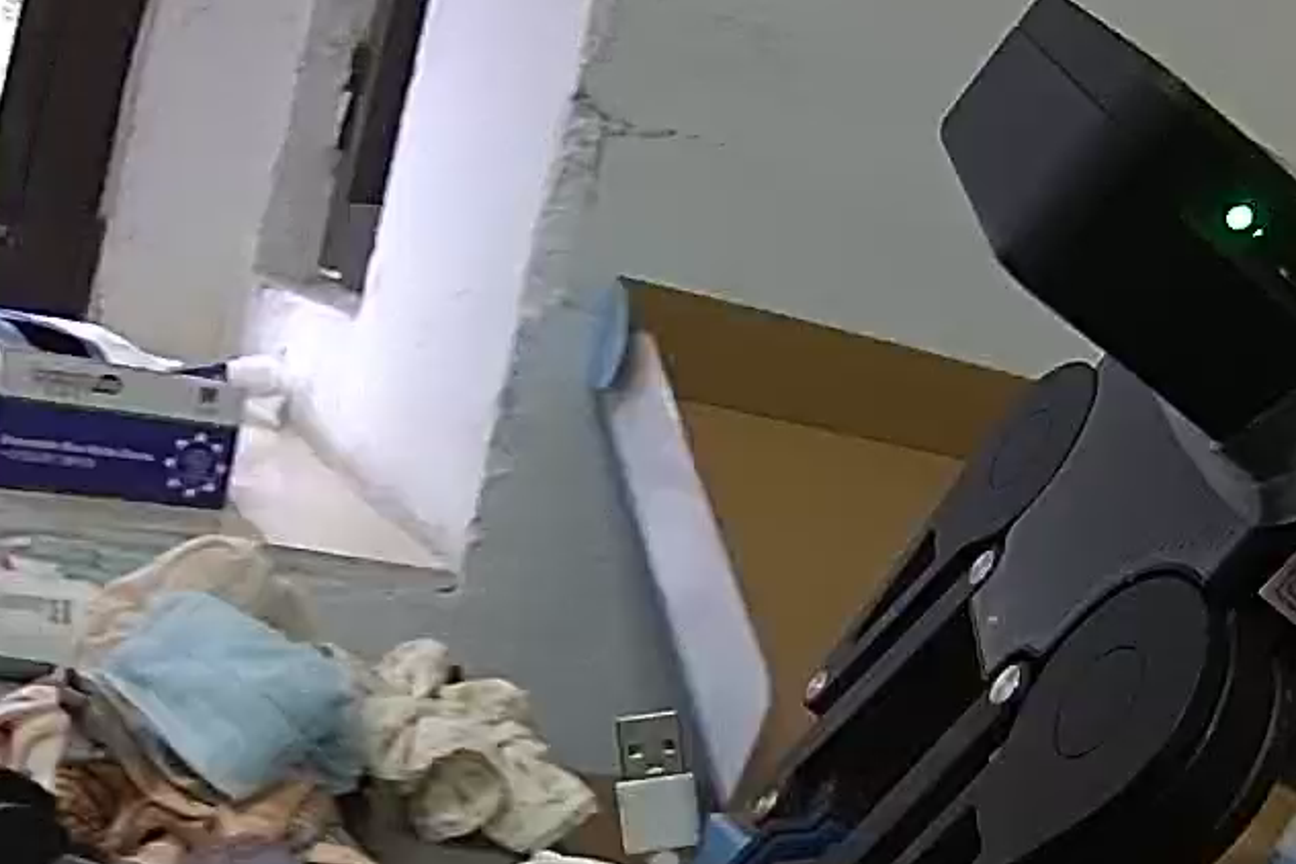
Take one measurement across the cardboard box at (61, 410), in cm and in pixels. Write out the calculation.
Real span ~ 6.2 cm
Endpoints: (41, 489), (75, 358)
Apparent span = sqrt((75 - 41)**2 + (489 - 358)**2) = 135 px
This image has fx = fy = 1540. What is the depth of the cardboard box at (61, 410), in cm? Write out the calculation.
Distance from the camera = focal length * real span / apparent span = 1540 * 6.2 / 135 = 70.7 cm
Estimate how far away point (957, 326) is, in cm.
77.5
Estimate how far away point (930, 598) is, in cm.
27.3
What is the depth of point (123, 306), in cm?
145.4
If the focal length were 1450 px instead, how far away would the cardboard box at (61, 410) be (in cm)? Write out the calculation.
Distance from the camera = focal length * real span / apparent span = 1450 * 6.2 / 135 = 66.6 cm
